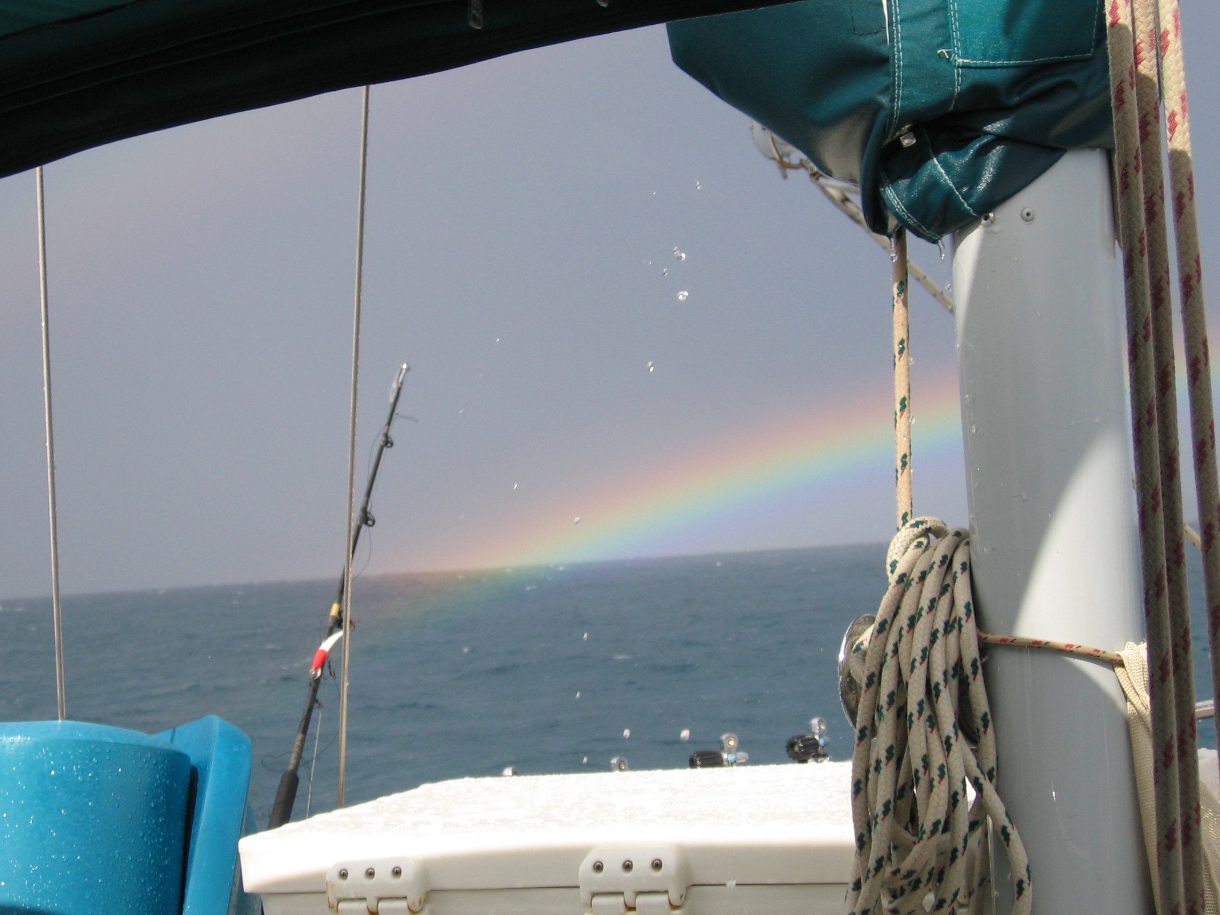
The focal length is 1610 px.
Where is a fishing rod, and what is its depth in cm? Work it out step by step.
Location: (333, 626)
Edges: (275, 827), (402, 362)
Apparent size = sqrt((402 - 275)**2 + (827 - 362)**2) = 482 px
Actual size ~ 126.2 cm
Depth = focal length * actual size / apparent size = 1610 * 126.2 / 482 = 421.5 cm
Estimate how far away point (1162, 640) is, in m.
1.92
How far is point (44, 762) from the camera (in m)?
2.83
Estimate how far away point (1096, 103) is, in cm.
209.2
